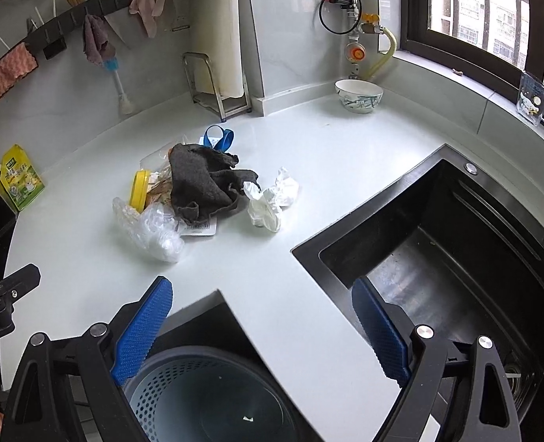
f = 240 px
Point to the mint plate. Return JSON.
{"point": null}
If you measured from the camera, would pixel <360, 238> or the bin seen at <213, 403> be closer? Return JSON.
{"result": "pixel <360, 238>"}
